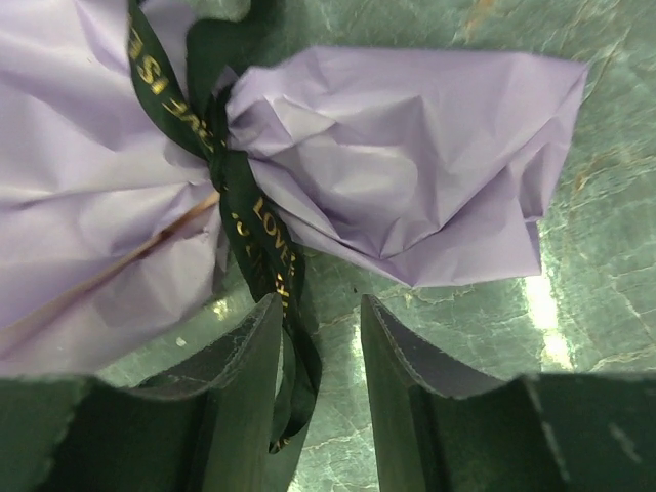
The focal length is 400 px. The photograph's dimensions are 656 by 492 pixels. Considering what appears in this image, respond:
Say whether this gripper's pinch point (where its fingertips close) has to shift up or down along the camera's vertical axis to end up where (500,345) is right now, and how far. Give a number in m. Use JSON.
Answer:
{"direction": "down", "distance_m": 0.029}

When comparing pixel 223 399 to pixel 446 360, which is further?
pixel 446 360

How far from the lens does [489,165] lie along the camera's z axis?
0.15m

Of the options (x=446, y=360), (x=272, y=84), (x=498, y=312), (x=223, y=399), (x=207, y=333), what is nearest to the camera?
(x=223, y=399)

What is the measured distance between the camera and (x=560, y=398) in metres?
0.03

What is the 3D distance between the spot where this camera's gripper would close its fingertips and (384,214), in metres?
0.06

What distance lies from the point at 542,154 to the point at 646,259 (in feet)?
0.22

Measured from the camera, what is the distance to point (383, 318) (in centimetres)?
11.4

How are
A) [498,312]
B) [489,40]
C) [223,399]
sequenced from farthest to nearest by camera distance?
[498,312] > [489,40] > [223,399]

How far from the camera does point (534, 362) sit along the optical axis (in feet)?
0.65

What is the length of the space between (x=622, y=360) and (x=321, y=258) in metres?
0.15

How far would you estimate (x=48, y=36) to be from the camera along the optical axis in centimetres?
18.5

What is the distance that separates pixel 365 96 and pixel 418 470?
12.1 centimetres

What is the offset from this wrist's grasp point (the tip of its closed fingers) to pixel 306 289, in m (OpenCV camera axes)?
(-0.009, 0.004, 0.081)

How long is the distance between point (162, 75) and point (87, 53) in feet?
0.19

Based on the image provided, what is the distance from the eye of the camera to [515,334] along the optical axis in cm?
19.8

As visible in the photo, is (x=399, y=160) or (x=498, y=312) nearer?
(x=399, y=160)

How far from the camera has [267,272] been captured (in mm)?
189

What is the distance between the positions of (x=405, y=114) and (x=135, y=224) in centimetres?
14.1

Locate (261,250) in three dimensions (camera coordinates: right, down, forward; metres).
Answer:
(-0.029, 0.002, 0.183)

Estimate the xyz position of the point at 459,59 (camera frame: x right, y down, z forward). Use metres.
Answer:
(0.051, -0.071, 0.151)

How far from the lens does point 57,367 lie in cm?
20.4

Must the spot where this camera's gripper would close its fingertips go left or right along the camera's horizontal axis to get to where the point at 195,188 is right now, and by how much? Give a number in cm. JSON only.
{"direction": "left", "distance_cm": 5.8}

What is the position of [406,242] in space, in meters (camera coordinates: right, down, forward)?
(0.037, -0.002, 0.183)

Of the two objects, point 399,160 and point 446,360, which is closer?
point 446,360

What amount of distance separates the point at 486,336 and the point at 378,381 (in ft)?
0.42

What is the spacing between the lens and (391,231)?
187 millimetres
